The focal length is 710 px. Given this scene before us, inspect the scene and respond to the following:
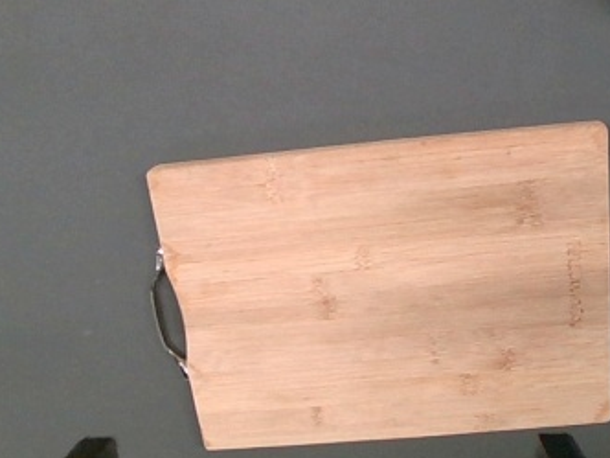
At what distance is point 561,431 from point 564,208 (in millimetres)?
193

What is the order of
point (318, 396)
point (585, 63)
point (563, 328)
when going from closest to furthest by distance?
point (585, 63) → point (563, 328) → point (318, 396)

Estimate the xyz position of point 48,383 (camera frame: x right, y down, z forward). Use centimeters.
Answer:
(-20.9, 12.7, 61.1)

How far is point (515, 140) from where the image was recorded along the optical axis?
19.10 inches

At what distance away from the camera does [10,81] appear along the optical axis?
0.534 metres

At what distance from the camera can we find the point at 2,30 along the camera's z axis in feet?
1.716

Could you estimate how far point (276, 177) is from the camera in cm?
51.7

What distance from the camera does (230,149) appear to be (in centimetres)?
52.7

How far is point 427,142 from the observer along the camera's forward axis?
0.495 meters

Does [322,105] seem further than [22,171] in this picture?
No

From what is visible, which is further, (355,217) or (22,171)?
(22,171)

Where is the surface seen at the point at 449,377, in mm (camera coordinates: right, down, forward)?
(113, 116, 550)

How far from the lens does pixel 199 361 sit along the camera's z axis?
0.574 m

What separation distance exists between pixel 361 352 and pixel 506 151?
0.190 metres

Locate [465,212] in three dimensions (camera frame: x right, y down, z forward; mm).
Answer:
(116, -12, 506)

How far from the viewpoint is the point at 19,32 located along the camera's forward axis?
52.2 cm

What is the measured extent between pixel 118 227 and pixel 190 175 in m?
0.077

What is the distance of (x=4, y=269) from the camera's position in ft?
1.911

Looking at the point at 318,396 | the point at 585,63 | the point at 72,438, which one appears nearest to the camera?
the point at 585,63

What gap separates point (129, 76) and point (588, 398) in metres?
0.423

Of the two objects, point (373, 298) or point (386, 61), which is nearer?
point (386, 61)

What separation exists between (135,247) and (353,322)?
177 mm

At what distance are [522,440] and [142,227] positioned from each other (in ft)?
1.142
